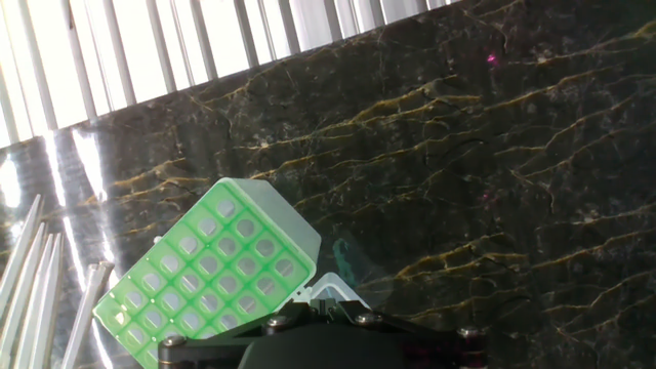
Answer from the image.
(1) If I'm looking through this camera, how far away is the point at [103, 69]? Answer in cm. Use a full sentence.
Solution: From the lens, the point at [103, 69] is about 42.9 centimetres away.
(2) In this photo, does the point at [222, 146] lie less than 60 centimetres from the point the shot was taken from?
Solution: Yep
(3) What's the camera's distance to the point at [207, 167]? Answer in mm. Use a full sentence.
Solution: Measured from the camera, the point at [207, 167] is 425 millimetres away.
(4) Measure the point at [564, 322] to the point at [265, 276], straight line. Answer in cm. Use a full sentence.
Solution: The segment joining the point at [564, 322] and the point at [265, 276] has a length of 28.2 centimetres.
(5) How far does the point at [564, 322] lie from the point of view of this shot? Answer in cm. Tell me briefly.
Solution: The depth of the point at [564, 322] is 41.0 centimetres.
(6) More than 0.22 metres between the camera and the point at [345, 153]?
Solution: Yep
